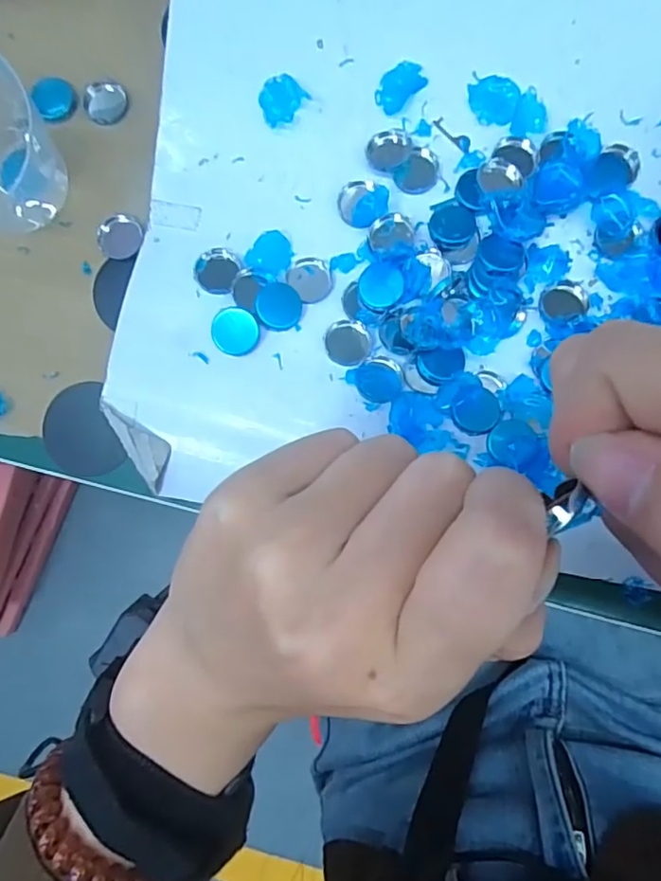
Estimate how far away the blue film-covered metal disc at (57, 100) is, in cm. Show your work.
Edge pixels: (31, 100), (78, 100)
True span ≈ 1.9 cm
Apparent span = 78 - 31 = 47 px
Focal length ≈ 570 px
Distance = focal length · true span / apparent span = 570 · 1.9 / 47 = 23.0 cm
